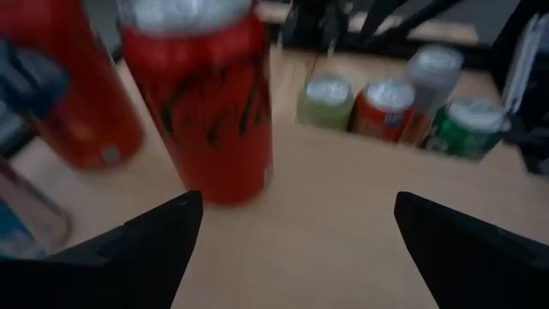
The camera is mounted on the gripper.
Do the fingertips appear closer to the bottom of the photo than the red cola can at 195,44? Yes
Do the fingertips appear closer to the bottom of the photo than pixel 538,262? No
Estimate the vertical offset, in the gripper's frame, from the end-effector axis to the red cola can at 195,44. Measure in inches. Up 2.4 inches
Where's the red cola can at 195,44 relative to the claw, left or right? Left
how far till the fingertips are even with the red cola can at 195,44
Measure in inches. Approximately 0.9 inches
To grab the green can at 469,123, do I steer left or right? Right
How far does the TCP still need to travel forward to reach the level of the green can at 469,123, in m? Approximately 0.172 metres
